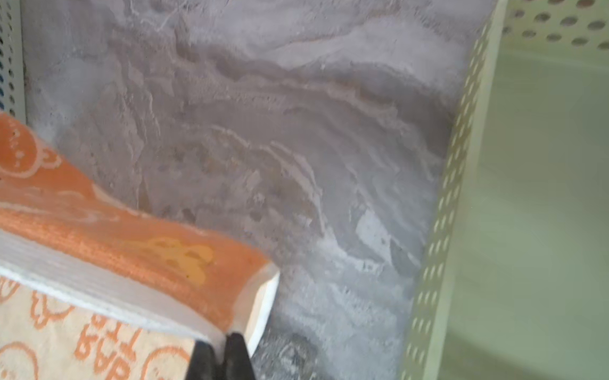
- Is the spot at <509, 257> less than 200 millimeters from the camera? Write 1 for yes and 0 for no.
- 0
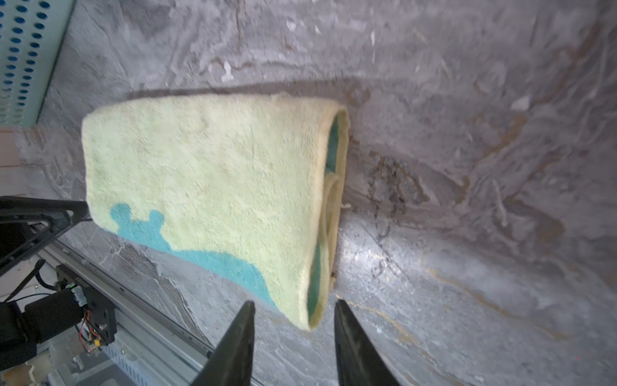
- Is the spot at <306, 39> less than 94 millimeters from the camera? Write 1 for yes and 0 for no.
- 0
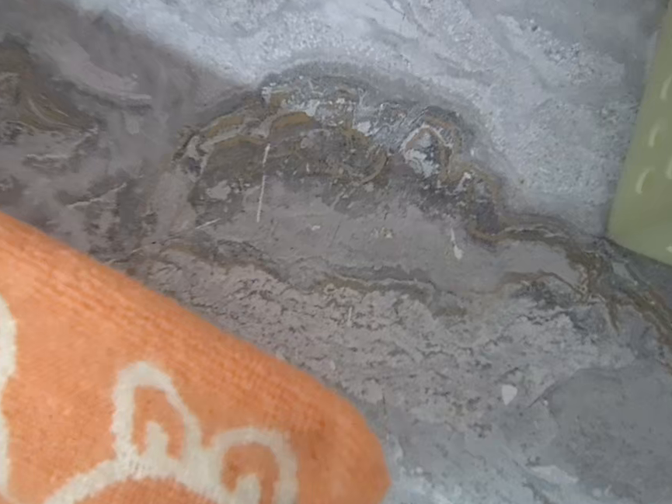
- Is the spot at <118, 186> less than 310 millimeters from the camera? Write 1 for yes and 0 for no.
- 1
